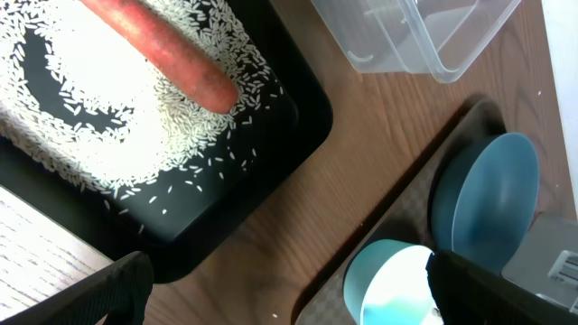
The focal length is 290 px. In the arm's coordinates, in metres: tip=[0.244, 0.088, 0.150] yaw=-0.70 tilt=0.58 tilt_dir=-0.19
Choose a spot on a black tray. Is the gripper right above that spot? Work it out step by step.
Black tray: at (179, 242)
Going straight down, the gripper lands at: (190, 172)
Gap right in the picture ~ -0.013 m
Gap up in the picture ~ -0.055 m
Picture right, in the arm's axes = (cos(yaw), sin(yaw)) = (cos(-0.70), sin(-0.70)) = (0.765, -0.644)
Picture up, in the arm's axes = (-sin(yaw), cos(yaw)) = (0.644, 0.765)
Move = gap right * picture right + gap up * picture up = -0.013 * (0.765, -0.644) + (-0.055) * (0.644, 0.765) = (-0.045, -0.034) m
New position = tip + move = (0.244, 0.088) + (-0.045, -0.034) = (0.199, 0.054) m
Distance to move = sqrt((-0.045)**2 + (-0.034)**2) = 0.056 m
Lined up (within 0.02 m)? 0.056 >= 0.02, so no
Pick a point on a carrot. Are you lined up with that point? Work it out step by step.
Carrot: at (187, 68)
Going straight down, the gripper lands at: (190, 172)
Gap right in the picture ~ -0.004 m
Gap up in the picture ~ 0.075 m
Picture right, in the arm's axes = (cos(yaw), sin(yaw)) = (cos(-0.70), sin(-0.70)) = (0.765, -0.644)
Picture up, in the arm's axes = (-sin(yaw), cos(yaw)) = (0.644, 0.765)
Move = gap right * picture right + gap up * picture up = -0.004 * (0.765, -0.644) + 0.075 * (0.644, 0.765) = (0.045, 0.060) m
New position = tip + move = (0.244, 0.088) + (0.045, 0.060) = (0.289, 0.148) m
Distance to move = sqrt(0.045**2 + 0.060**2) = 0.075 m
Lined up (within 0.02 m)? 0.075 >= 0.02, so no
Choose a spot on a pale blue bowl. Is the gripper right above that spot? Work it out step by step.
Pale blue bowl: at (486, 190)
Going straight down, the gripper lands at: (190, 172)
Gap right in the picture ~ 0.414 m
Gap up in the picture ~ -0.066 m
Picture right, in the arm's axes = (cos(yaw), sin(yaw)) = (cos(-0.70), sin(-0.70)) = (0.765, -0.644)
Picture up, in the arm's axes = (-sin(yaw), cos(yaw)) = (0.644, 0.765)
Move = gap right * picture right + gap up * picture up = 0.414 * (0.765, -0.644) + (-0.066) * (0.644, 0.765) = (0.274, -0.317) m
New position = tip + move = (0.244, 0.088) + (0.274, -0.317) = (0.518, -0.229) m
Distance to move = sqrt(0.274**2 + (-0.317)**2) = 0.419 m
Lined up (within 0.02 m)? 0.419 >= 0.02, so no
